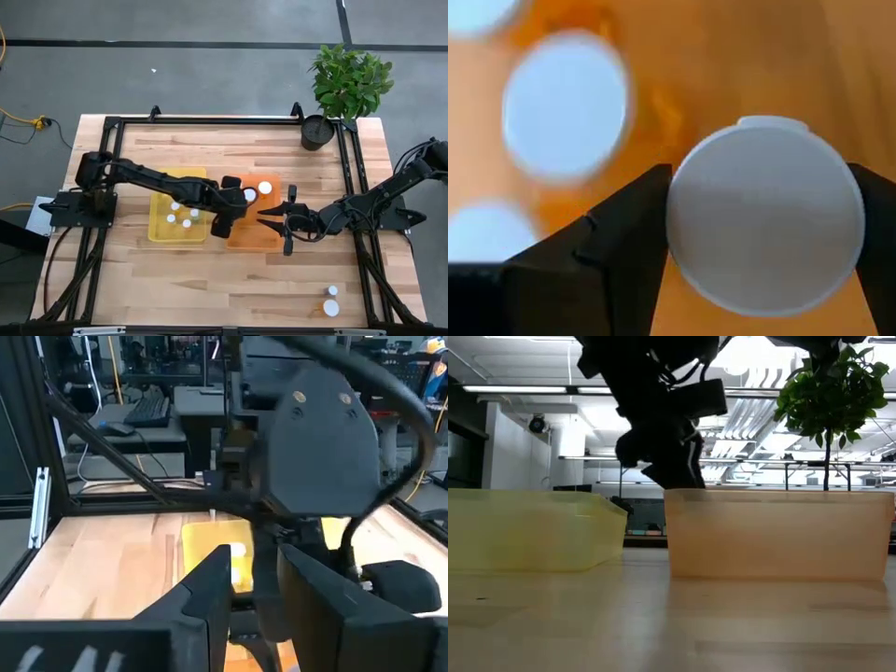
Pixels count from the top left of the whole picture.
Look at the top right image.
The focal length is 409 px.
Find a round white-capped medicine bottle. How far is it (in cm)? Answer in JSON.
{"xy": [765, 215], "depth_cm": 8.7}
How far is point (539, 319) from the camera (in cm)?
4.4
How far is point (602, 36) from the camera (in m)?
0.209
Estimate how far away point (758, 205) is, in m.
0.087
